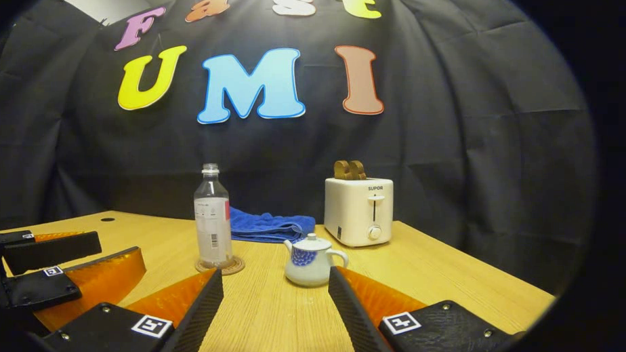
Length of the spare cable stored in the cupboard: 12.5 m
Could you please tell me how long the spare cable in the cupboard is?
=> The spare cable is 12.5 m long.
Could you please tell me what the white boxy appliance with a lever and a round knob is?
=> It is a toaster.
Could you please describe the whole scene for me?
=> A light wooden table holds a clear bottle with a label, a small white and blue teapot, a folded blue cloth and a white toaster with bread in its slots. Black and orange gripper fingers reach in from the lower edge. Behind the table hangs a black curtain decorated with large colourful letters.
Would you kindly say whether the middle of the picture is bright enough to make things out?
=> Yes, the middle is well lit and easy to make out, although the outer corners are dark.
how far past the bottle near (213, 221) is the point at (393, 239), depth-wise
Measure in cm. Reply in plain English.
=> Around 19.2cm, I think.
